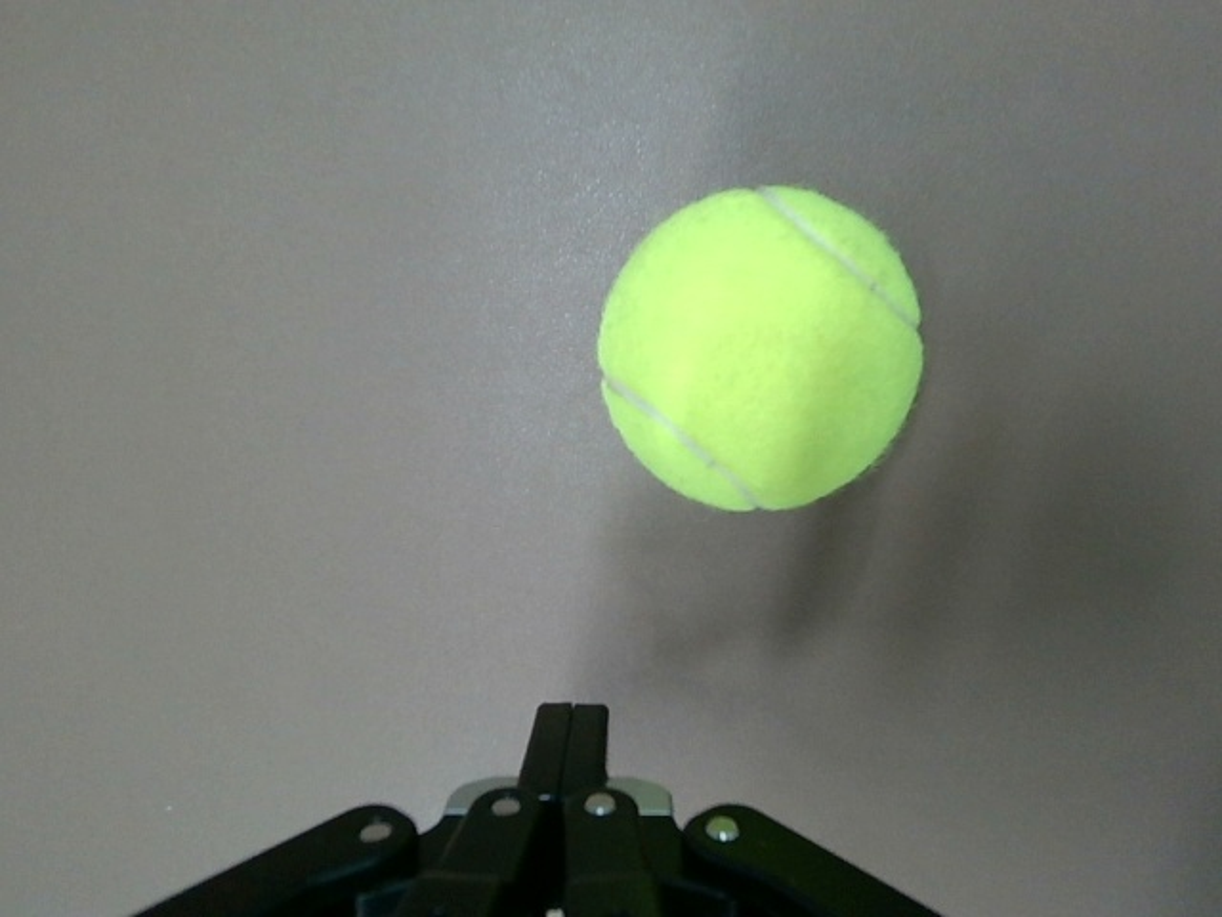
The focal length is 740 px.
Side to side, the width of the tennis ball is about 0.059 metres.
